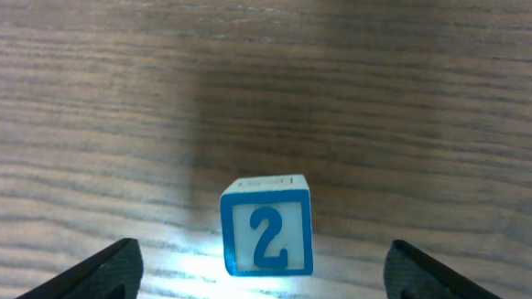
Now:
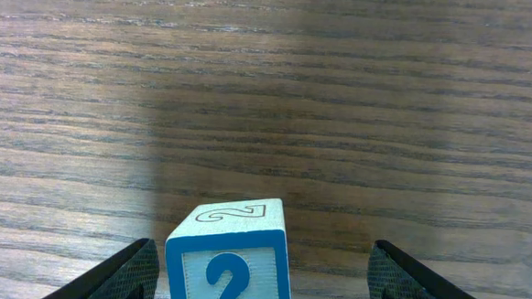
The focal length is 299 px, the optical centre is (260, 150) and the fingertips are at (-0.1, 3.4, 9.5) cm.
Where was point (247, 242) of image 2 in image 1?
[281, 199]
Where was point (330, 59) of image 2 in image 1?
[345, 66]
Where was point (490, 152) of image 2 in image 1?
[474, 142]
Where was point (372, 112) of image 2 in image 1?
[379, 108]
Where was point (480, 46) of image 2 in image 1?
[466, 56]
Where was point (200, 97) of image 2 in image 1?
[240, 93]
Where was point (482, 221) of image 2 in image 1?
[467, 198]
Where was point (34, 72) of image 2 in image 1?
[112, 72]
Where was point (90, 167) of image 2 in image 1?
[152, 148]
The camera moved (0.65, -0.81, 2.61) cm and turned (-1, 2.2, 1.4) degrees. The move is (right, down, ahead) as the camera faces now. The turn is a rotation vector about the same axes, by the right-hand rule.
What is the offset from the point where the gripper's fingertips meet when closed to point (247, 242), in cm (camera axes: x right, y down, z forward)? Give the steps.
In image 1: (281, 199)
Lens distortion: small
Corrected for the turn = (281, 199) rotated by (1, -2.2, -1.4) degrees = (271, 193)
Shift in y = 193 − 242 = -49 px
Pixels from centre = 193 − 150 = 43 px
Depth = (focal length × move down − pixels from centre × move ahead) ÷ shift = (299 × (-0.81) − 43 × 2.61) ÷ (-49) = (-242.19 − 112.23) ÷ (-49) = -354.42 ÷ (-49) = 7.2 cm
Right of the camera = (x − centre x) × depth ÷ focal length = (247 − 260) × 7.2 ÷ 299 = -0.3 cm
Down from the camera = (y − centre y) × depth ÷ focal length = (242 − 150) × 7.2 ÷ 299 = 2.2 cm
Offset = (right, down, depth) − fingertips = (-0.3, 2.2, 7.2) − (-0.1, 3.4, 9.5) = (-0.2, -1.2, -2.3) cm
Is that point where the fingertips would close? no
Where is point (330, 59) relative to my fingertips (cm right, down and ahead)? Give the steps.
In image 1: (345, 66)
Lens distortion: small
Corrected for the turn = (345, 66) rotated by (1, -2.2, -1.4) degrees = (331, 59)
Shift in x = 331 − 330 = 1 px, too small to triangulate
Estimated depth ≈ 9.8 cm
Right of the camera = (x − centre x) × depth ÷ focal length = (330 − 260) × 9.8 ÷ 299 = 2.3 cm
Down from the camera = (y − centre y) × depth ÷ focal length = (59 − 150) × 9.8 ÷ 299 = -3.0 cm
Offset = (right, down, depth) − fingertips = (2.3, -3.0, 9.8) − (-0.1, 3.4, 9.5) = (2.4, -6.4, 0.3) cm
Is that point where the fingertips would close? no
